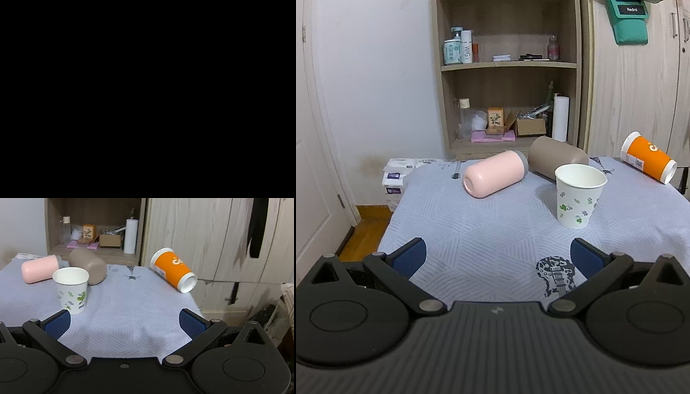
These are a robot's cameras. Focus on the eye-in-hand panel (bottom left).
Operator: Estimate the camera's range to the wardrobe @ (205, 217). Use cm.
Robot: About 65.7 cm.
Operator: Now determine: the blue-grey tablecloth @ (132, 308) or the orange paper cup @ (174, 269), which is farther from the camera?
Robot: It would be the orange paper cup.
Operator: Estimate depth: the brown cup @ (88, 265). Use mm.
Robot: Around 404 mm.
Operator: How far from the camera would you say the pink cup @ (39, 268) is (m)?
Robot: It's about 0.403 m away.
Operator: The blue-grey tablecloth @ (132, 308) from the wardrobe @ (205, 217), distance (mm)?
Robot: Around 551 mm, point to point.
